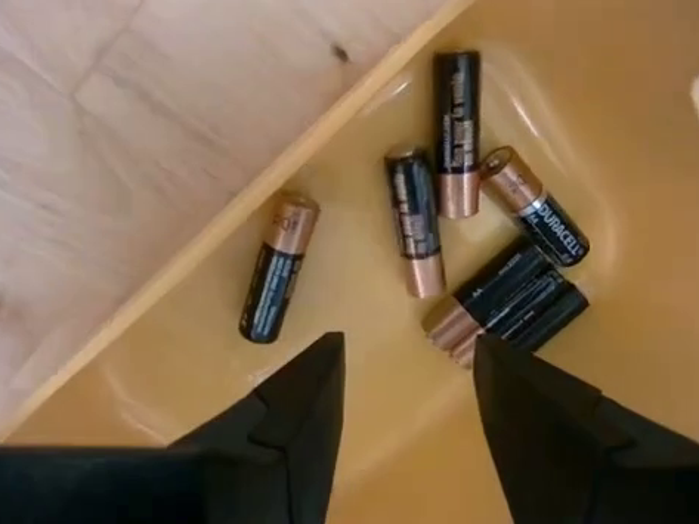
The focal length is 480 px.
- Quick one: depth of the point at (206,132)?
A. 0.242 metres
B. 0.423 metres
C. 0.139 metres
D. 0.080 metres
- C
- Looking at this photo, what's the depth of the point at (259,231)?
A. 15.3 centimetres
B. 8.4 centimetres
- A
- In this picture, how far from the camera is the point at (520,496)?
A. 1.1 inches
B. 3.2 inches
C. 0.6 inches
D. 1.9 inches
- B
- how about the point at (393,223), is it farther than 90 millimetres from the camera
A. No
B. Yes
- B
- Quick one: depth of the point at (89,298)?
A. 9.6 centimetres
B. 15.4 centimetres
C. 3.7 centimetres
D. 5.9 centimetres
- B
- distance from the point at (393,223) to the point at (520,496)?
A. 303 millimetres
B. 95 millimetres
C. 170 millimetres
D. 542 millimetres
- B
